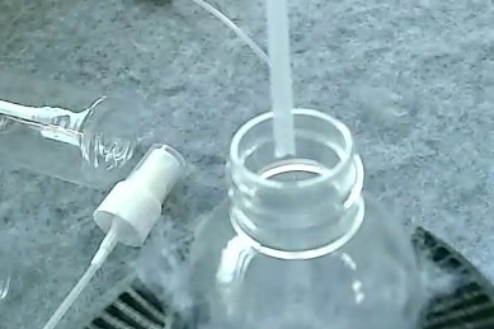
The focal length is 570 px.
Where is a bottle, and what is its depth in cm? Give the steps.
Pixel: (306, 280)
Edges: (193, 287), (420, 287)
Apparent size = 420 − 193 = 227 px
Physical size ≈ 4.2 cm
Distance = focal length × physical size / apparent size = 570 × 4.2 / 227 = 10.5 cm
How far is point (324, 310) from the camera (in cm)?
10.1
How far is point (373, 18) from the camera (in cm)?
30.3
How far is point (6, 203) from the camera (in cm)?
25.4
